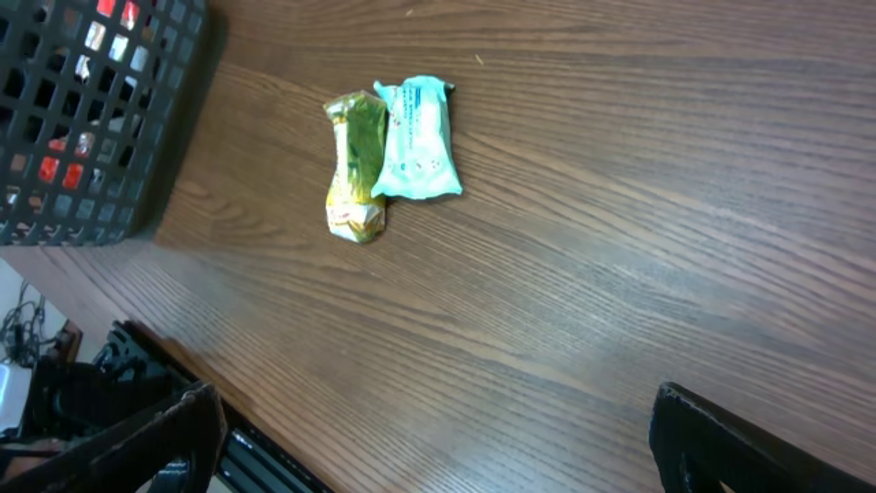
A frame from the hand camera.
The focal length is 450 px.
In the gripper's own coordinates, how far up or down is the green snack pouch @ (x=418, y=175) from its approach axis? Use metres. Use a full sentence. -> The up/down offset of the green snack pouch @ (x=418, y=175) from the tool axis, in gripper coordinates, is 0.039 m down.
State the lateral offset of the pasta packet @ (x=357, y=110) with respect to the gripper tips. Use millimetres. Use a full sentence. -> The arm's lateral step to align the jaws with the pasta packet @ (x=357, y=110) is 72 mm to the left.
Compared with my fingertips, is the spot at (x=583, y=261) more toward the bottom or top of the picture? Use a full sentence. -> The spot at (x=583, y=261) is nearer the top of the picture than the fingertips.
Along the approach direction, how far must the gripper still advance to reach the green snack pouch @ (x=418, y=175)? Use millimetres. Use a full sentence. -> For the fingertips to be even with the green snack pouch @ (x=418, y=175), the arm must advance 318 mm.
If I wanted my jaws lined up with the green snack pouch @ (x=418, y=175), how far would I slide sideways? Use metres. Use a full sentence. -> The sideways correction needed to align the end effector with the green snack pouch @ (x=418, y=175) is 0.016 m to the left.
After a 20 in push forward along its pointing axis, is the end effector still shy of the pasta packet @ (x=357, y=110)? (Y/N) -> N
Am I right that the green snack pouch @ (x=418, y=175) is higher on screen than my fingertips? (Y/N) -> Y.
